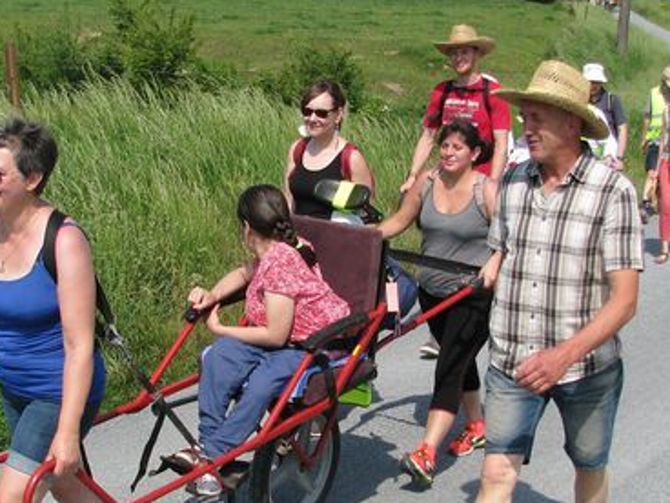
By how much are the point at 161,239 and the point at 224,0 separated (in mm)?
61360

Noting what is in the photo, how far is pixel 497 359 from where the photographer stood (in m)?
4.10

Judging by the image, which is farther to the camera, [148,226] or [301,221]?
[148,226]

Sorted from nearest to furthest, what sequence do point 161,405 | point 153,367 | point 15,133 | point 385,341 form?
point 15,133 < point 161,405 < point 385,341 < point 153,367

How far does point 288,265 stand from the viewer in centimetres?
478

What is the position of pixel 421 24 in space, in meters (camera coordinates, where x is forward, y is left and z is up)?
(54.51, -4.27, 11.19)

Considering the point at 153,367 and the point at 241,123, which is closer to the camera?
the point at 153,367

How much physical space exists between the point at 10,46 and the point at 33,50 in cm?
974

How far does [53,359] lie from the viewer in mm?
3801

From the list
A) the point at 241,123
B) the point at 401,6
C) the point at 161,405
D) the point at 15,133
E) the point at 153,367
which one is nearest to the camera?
the point at 15,133

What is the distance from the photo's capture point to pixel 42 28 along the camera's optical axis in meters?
23.6

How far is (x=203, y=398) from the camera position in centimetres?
461

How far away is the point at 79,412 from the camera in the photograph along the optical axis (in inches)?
144

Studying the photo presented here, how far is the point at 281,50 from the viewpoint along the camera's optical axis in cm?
4081

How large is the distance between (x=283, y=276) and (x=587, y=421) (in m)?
1.43

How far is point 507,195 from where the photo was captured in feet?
13.7

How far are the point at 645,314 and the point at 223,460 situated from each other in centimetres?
538

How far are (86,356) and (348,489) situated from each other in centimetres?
217

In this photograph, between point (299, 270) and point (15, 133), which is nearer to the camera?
point (15, 133)

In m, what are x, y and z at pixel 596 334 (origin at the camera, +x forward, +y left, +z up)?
(3.77, -0.90, -0.28)

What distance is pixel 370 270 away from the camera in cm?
520

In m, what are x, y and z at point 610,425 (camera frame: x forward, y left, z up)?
(4.16, -1.05, -0.66)

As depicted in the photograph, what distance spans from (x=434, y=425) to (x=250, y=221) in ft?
5.05
